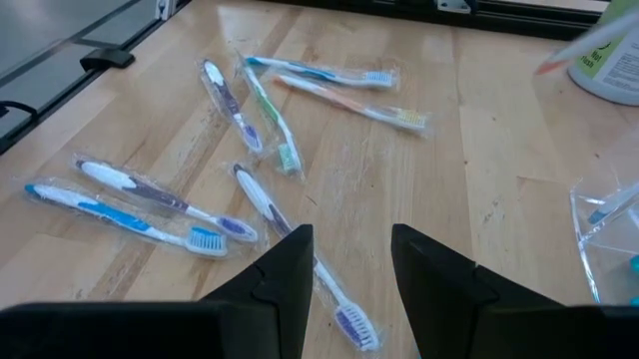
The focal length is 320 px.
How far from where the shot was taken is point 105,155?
0.29 m

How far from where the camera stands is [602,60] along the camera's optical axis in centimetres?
36.7

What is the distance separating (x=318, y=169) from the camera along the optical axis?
0.968ft

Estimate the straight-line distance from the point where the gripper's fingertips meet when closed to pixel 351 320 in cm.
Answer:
10.8

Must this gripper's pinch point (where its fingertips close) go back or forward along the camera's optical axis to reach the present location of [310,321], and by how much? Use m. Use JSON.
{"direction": "forward", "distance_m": 0.099}

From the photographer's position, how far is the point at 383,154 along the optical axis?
1.019 feet

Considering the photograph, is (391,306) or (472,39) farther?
(472,39)

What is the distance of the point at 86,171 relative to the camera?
0.27 m

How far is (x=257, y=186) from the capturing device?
268 millimetres

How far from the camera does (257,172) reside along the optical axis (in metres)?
0.29

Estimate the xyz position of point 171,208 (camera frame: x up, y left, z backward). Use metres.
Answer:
(-0.022, 0.118, -0.255)

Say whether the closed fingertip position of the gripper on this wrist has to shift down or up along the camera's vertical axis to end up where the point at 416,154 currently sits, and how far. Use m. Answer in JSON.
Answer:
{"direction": "up", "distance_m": 0.044}

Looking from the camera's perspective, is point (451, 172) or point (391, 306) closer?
point (391, 306)

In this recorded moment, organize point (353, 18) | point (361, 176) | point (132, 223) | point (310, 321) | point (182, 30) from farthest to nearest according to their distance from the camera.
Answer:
point (353, 18) > point (182, 30) > point (361, 176) > point (132, 223) > point (310, 321)

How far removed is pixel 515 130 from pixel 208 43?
15.58 inches

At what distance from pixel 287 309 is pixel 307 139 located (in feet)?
0.87

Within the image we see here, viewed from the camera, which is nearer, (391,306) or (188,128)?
(391,306)

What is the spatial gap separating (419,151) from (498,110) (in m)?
0.13

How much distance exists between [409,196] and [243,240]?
0.14 meters

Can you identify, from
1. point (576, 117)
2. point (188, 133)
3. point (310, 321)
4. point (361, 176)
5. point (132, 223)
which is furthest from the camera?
point (576, 117)

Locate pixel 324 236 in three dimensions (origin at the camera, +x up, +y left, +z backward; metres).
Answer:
(-0.043, -0.003, -0.249)

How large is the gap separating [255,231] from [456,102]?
27.5 centimetres

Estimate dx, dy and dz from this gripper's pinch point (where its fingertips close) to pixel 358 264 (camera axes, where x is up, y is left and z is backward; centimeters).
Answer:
(-4.3, -1.7, -12.6)

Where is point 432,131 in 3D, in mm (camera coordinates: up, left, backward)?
(52, -117, -335)

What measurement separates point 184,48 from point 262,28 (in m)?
0.12

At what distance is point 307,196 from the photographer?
274mm

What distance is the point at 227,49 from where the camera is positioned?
428 mm
